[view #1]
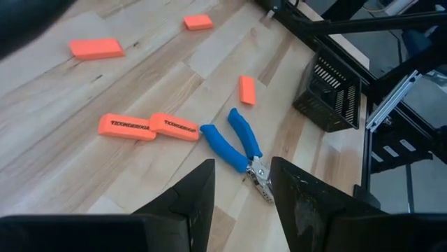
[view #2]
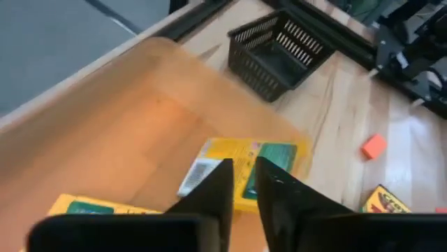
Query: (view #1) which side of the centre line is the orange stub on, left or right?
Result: left
